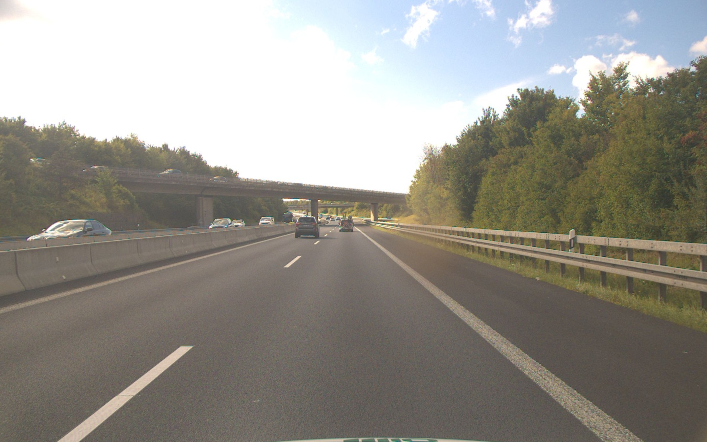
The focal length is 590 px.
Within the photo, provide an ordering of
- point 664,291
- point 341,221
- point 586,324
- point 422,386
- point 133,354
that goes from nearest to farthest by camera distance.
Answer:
1. point 422,386
2. point 133,354
3. point 586,324
4. point 664,291
5. point 341,221

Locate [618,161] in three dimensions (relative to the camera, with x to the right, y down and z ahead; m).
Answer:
(9.14, -1.88, 20.97)

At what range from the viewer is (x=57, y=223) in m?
55.1

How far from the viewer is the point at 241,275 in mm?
16406

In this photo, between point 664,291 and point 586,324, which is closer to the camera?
point 586,324

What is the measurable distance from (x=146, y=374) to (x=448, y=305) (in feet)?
20.2

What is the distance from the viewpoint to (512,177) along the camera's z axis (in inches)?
1333

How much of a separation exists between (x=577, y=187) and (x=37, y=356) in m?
21.6

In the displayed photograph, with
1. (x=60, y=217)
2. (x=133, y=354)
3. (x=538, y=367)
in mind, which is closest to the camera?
(x=538, y=367)

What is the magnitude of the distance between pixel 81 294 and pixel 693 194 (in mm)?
15548

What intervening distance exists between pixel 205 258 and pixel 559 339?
57.4 ft

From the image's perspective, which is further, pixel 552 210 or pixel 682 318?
pixel 552 210

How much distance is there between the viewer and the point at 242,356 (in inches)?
267

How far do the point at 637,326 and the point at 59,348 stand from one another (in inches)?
312

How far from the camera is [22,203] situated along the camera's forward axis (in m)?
54.4

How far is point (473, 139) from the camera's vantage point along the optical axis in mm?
51501

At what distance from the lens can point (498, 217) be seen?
37.2 meters

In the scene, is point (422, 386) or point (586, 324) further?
point (586, 324)

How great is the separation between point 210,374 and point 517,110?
3756 centimetres

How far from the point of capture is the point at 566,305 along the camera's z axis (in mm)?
10921

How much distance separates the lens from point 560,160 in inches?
1055

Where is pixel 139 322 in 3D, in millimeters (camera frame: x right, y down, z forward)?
(-3293, 1491, 8885)

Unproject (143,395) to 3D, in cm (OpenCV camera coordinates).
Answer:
(-189, 149, 522)
